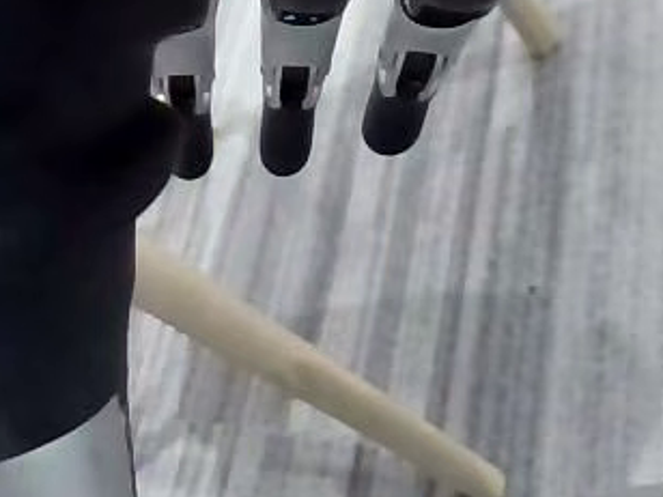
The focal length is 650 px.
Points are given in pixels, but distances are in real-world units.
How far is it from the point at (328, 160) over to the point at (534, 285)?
About 0.26 meters

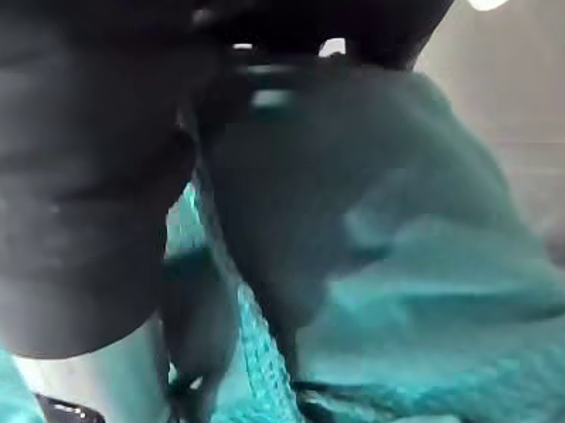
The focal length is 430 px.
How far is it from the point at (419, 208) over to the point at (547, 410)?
About 0.04 meters

